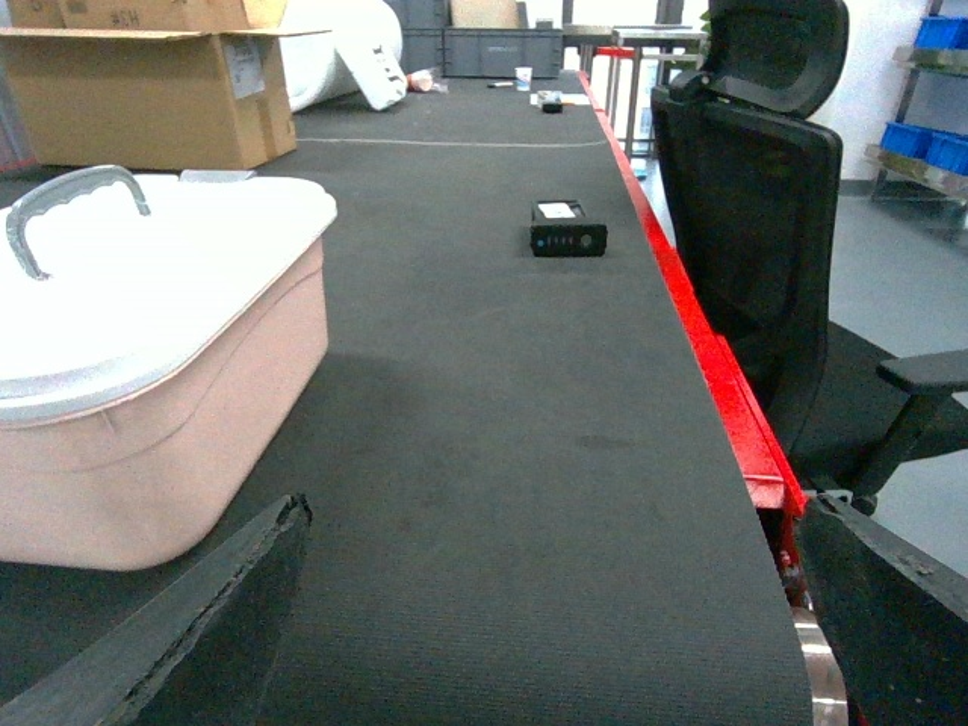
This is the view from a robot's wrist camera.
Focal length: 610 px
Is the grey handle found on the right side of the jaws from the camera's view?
Nope.
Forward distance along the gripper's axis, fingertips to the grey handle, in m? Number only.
0.305
